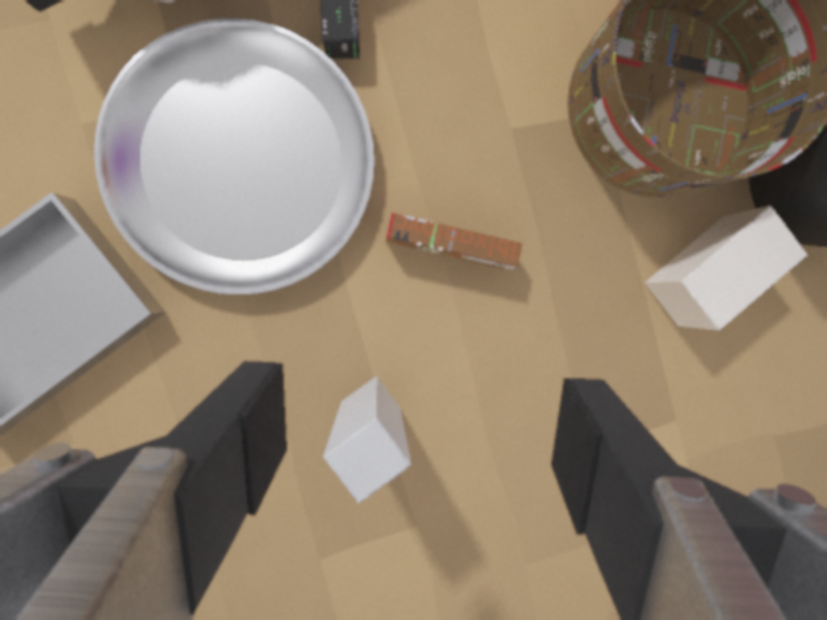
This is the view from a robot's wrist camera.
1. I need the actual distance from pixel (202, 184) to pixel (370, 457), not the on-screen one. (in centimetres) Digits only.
17.7
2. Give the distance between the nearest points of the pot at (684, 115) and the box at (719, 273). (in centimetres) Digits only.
2.1
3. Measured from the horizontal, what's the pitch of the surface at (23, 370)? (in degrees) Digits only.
0
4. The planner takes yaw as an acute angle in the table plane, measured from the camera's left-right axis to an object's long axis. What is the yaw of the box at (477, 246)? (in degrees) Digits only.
12
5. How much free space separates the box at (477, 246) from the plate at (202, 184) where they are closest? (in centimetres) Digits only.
1.4
